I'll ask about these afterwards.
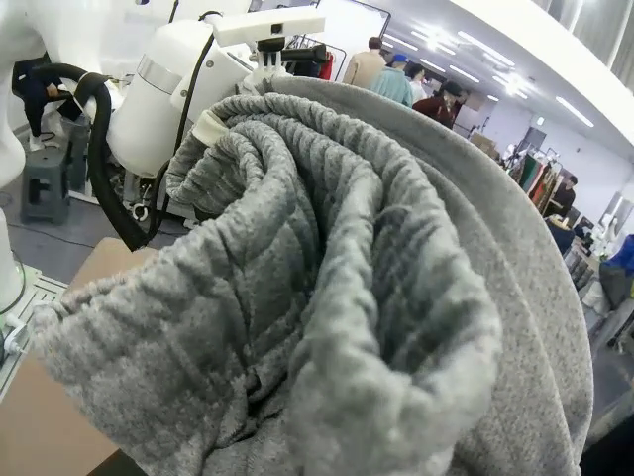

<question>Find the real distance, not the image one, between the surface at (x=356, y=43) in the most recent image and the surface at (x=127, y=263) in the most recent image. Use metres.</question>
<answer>about 3.92 m</answer>
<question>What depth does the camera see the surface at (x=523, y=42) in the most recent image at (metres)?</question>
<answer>about 2.92 m</answer>
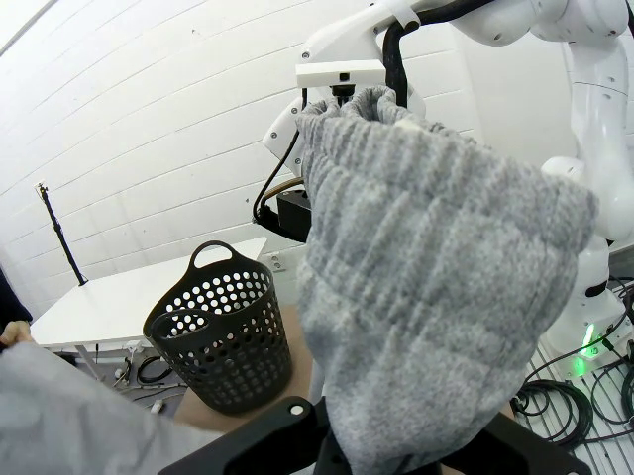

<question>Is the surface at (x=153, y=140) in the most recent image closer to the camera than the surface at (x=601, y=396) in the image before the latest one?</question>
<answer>yes</answer>
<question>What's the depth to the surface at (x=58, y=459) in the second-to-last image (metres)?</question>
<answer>about 0.36 m</answer>
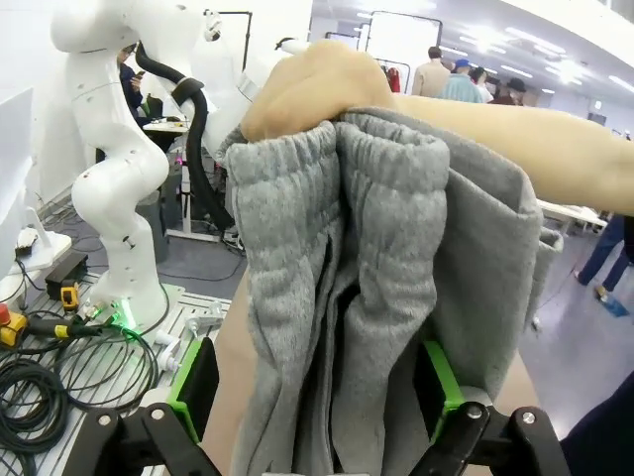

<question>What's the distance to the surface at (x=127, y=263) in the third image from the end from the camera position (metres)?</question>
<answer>about 0.76 m</answer>
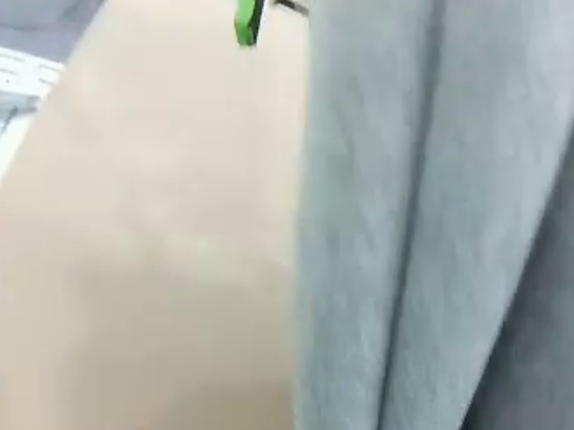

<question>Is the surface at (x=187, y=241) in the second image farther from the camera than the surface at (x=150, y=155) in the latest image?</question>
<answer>yes</answer>
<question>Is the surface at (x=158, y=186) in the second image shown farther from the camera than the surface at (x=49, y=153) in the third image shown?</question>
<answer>no</answer>
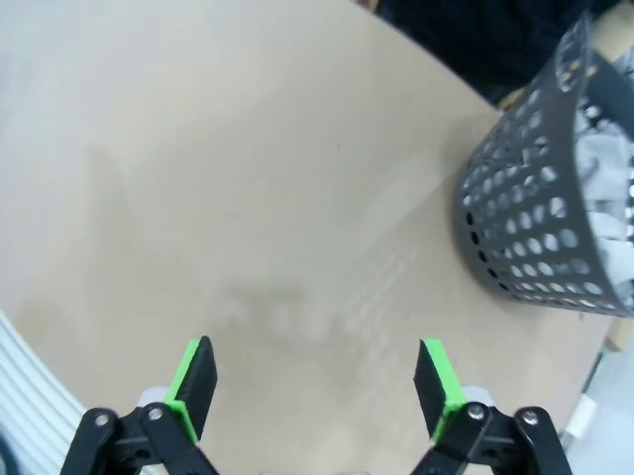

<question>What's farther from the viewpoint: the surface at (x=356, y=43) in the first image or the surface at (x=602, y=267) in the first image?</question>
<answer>the surface at (x=356, y=43) in the first image</answer>
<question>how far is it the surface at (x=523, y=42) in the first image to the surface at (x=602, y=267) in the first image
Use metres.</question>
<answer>about 2.44 m</answer>
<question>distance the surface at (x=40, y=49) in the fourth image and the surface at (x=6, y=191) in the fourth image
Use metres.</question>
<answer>about 1.65 m</answer>
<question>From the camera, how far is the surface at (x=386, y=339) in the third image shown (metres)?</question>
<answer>about 0.09 m</answer>
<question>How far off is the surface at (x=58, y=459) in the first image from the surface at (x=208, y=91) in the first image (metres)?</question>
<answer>about 0.54 m</answer>
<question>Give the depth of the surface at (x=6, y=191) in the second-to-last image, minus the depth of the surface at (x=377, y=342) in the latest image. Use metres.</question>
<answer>0.13 m</answer>
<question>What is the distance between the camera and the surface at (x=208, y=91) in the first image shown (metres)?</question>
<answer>about 0.26 m</answer>
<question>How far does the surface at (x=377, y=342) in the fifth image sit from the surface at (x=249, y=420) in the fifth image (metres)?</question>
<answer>about 0.14 m</answer>
